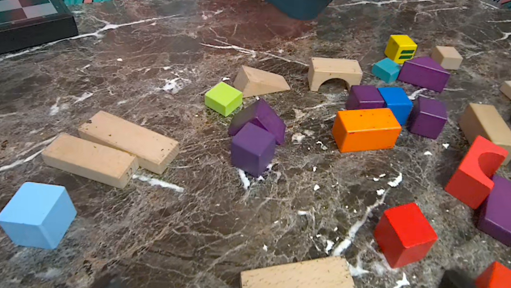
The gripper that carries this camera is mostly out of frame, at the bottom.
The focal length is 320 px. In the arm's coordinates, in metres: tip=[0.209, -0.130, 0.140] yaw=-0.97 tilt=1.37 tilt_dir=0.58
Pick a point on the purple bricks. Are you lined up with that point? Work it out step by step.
Purple bricks: pixel (252, 147)
Where the gripper would land, going straight down: below the picture
Offset right in the picture ≈ -0.013 m
Offset up in the picture ≈ 0.151 m
Picture right, in the arm's axes = (cos(yaw), sin(yaw)) = (cos(-0.97), sin(-0.97)) = (0.565, -0.825)
Picture up, in the arm's axes = (-sin(yaw), cos(yaw)) = (0.825, 0.565)
Move = offset right × picture right + offset up × picture up = -0.013 × (0.565, -0.825) + 0.151 × (0.825, 0.565) = (0.117, 0.096) m
New position = tip + move = (0.209, -0.130) + (0.117, 0.096) = (0.326, -0.034) m
Length of the move = √(0.117² + 0.096²) = 0.151 m
Lined up (within 0.02 m)? 0.151 ≥ 0.02, so no
